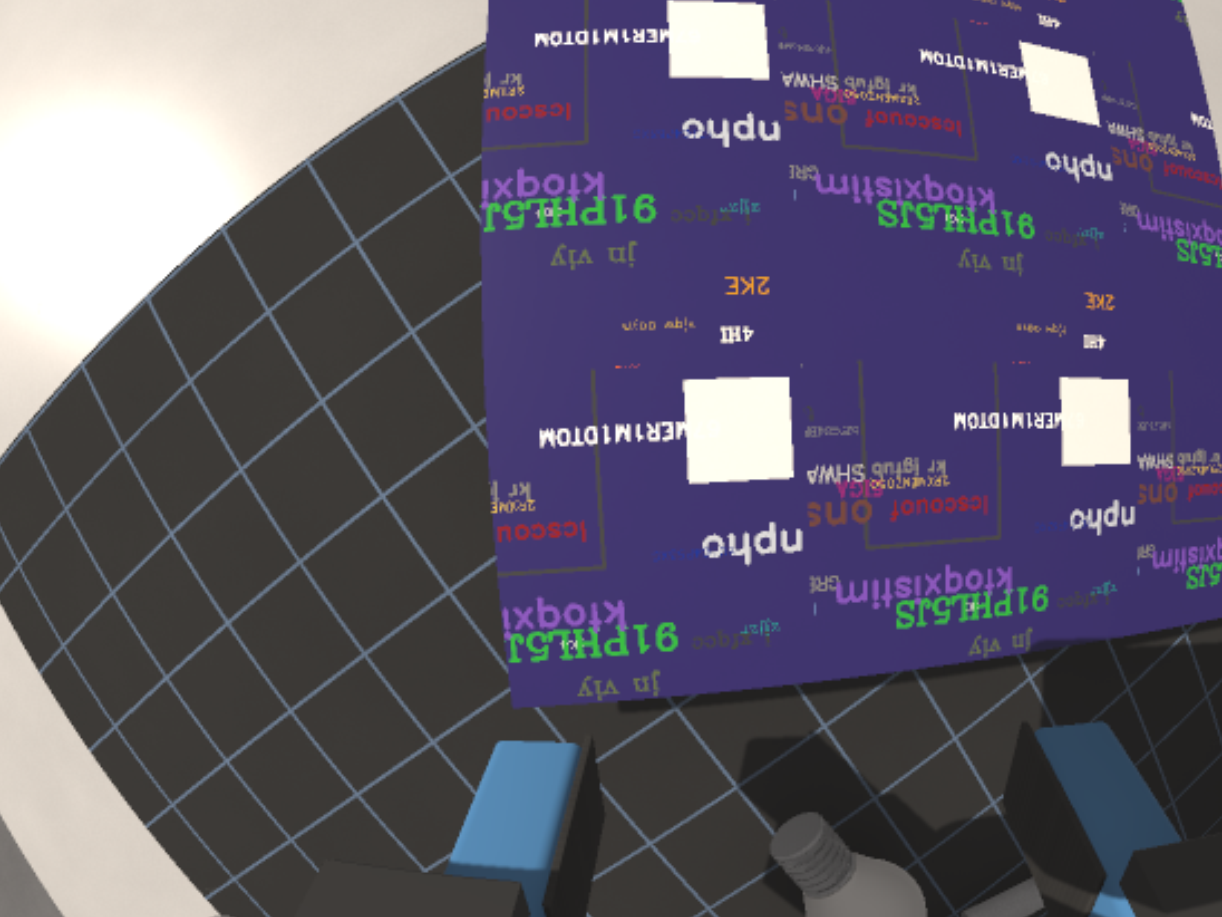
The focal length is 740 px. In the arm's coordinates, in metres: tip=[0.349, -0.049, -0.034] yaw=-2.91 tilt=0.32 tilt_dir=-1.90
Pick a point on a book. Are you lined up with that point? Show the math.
Book: pixel (850, 338)
Going straight down, the gripper lands at: (738, 663)
Error right in the image ≈ 0.017 m
Error up in the image ≈ 0.065 m
Image right, in the arm's axes = (cos(yaw), sin(yaw)) = (cos(-2.91), sin(-2.91)) = (-0.973, -0.230)
Image up, in the arm's axes = (-sin(yaw), cos(yaw)) = (0.230, -0.973)
Move = error right × image right + error up × image up = 0.017 × (-0.973, -0.230) + 0.065 × (0.230, -0.973) = (-0.002, -0.067) m
Goal = tip + move = (0.349, -0.049) + (-0.002, -0.067) = (0.347, -0.116) m
Distance to move = √((-0.002)² + (-0.067)²) = 0.067 m
Lined up (within 0.02 m)? 0.067 ≥ 0.02, so no
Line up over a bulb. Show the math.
Bulb: pixel (850, 898)
Going straight down, the gripper lands at: (738, 663)
Error right in the image ≈ 0.020 m
Error up in the image ≈ -0.048 m
Image right, in the arm's axes = (cos(yaw), sin(yaw)) = (cos(-2.91), sin(-2.91)) = (-0.973, -0.230)
Image up, in the arm's axes = (-sin(yaw), cos(yaw)) = (0.230, -0.973)
Move = error right × image right + error up × image up = 0.020 × (-0.973, -0.230) + (-0.048) × (0.230, -0.973) = (-0.031, 0.042) m
Goal = tip + move = (0.349, -0.049) + (-0.031, 0.042) = (0.318, -0.007) m
Distance to move = √((-0.031)² + 0.042²) = 0.052 m
Lined up to begin with (within 0.02 m)? 0.052 ≥ 0.02, so no
